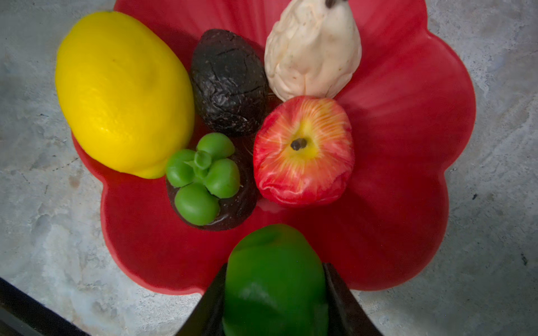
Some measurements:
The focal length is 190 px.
- If I tell you to grab whichever is farther right in the image, which do you take, the beige pear or the mangosteen? Format: JSON
- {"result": "the beige pear"}
- In image pixels, stepping by dx = x of the dark avocado minus x of the beige pear moves you which way, right or left? Format: JSON
- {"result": "left"}
- If depth is the z coordinate along the optical axis, pointing away from the lens, is the depth of the beige pear lower than that of the green lime? Format: JSON
- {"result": "no"}
- When a scanner sweeps this picture from top to bottom, does it reach the green lime earlier than the mangosteen? Format: JSON
- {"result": "no"}
